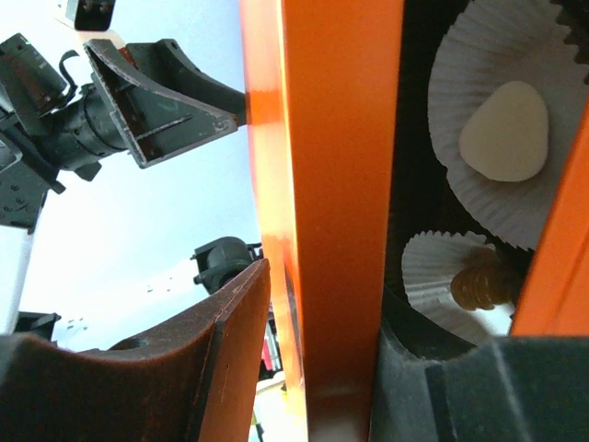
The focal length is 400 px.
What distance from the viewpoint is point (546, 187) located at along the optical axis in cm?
13.3

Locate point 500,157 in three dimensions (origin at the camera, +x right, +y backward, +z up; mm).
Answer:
(75, -140, 23)

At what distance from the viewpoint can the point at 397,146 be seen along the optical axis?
0.179 m

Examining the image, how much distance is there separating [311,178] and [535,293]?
69 mm

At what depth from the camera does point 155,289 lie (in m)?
0.540

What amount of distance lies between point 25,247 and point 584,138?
1.583 feet

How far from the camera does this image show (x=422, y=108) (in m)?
0.170

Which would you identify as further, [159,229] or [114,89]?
[159,229]

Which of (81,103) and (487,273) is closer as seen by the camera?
(487,273)

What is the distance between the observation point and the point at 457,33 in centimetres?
13.8

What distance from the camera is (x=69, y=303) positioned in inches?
32.90

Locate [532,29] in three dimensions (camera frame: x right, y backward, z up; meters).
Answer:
(0.076, -0.121, 0.061)

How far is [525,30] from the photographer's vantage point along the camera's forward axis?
12.3 centimetres

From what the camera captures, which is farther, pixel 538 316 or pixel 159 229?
pixel 159 229

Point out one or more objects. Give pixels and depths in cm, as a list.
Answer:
- tan candy (478, 287): 18.1 cm
- cream-white candy (505, 131): 13.6 cm

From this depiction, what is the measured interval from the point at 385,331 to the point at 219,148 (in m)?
0.741

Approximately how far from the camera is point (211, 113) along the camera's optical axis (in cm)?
32.0

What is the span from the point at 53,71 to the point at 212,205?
480 millimetres
